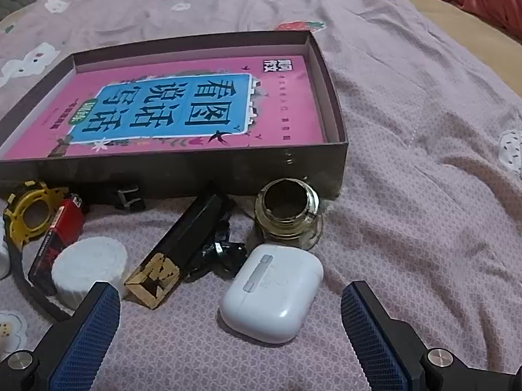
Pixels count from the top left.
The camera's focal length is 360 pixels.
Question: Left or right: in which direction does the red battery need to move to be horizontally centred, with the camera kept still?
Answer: right

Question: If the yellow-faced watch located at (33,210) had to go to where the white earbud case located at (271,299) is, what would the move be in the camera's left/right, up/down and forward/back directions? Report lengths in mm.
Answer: 166 right / 40 down / 61 back

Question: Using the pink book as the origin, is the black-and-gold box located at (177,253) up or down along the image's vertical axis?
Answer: down

